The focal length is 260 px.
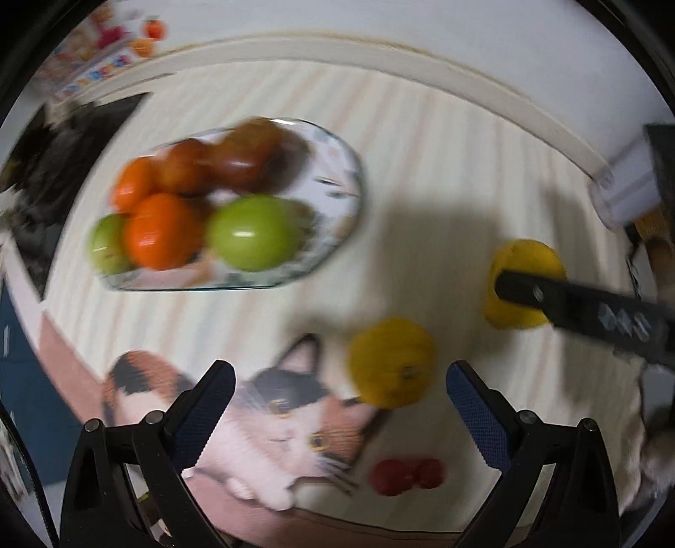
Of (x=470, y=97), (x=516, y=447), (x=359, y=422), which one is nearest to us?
(x=516, y=447)

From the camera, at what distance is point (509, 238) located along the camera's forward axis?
0.195 metres

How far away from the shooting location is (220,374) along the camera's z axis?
9.2cm

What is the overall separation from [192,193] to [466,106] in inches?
12.27

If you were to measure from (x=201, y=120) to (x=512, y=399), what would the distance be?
438mm

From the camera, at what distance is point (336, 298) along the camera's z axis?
7.42 inches

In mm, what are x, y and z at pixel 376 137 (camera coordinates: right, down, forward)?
(36, -143, 216)

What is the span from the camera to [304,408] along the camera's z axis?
0.174m

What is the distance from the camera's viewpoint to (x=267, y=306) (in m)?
0.188

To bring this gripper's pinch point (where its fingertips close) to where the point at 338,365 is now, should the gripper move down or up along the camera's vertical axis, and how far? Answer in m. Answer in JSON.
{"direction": "down", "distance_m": 0.022}

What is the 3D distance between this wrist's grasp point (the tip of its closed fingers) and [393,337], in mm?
33

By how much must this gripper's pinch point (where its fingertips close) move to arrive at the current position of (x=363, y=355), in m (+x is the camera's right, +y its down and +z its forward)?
(0.014, 0.003, 0.007)

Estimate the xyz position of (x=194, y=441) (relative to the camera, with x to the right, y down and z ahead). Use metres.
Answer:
(-0.049, 0.052, 0.066)

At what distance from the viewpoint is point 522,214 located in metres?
0.200

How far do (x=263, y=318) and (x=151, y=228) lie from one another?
0.109 metres

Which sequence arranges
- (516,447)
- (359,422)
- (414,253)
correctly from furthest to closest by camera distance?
(414,253), (359,422), (516,447)

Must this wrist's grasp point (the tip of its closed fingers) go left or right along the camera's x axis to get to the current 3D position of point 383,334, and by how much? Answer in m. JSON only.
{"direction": "right", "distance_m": 0.025}

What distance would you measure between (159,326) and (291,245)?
0.145m

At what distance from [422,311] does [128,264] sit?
0.242m

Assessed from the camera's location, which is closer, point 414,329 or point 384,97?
point 414,329

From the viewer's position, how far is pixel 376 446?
0.548 feet

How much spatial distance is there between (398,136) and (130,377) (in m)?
0.351

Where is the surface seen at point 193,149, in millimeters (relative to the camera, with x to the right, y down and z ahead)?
(-115, -108, 159)

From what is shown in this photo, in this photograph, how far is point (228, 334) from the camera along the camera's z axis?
185 mm

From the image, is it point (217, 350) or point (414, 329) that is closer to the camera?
point (414, 329)

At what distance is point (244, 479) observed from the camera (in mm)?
161

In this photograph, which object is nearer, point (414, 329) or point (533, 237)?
point (414, 329)
